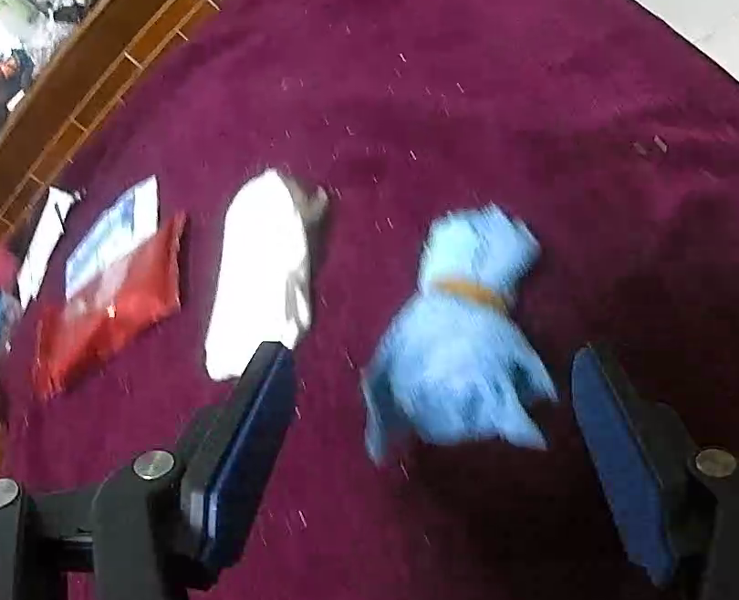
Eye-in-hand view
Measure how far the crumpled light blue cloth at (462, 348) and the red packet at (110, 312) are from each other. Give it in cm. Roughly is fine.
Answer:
Looks like 26 cm.
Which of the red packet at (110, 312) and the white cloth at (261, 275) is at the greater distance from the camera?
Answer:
The red packet lies farther out.
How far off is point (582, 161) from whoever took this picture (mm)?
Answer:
177 mm from the camera.
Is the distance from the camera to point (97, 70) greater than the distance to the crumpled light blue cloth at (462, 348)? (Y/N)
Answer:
Y
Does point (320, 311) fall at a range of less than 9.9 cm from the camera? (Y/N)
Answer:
N
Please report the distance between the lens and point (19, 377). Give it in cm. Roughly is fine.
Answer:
Roughly 48 cm from the viewpoint.
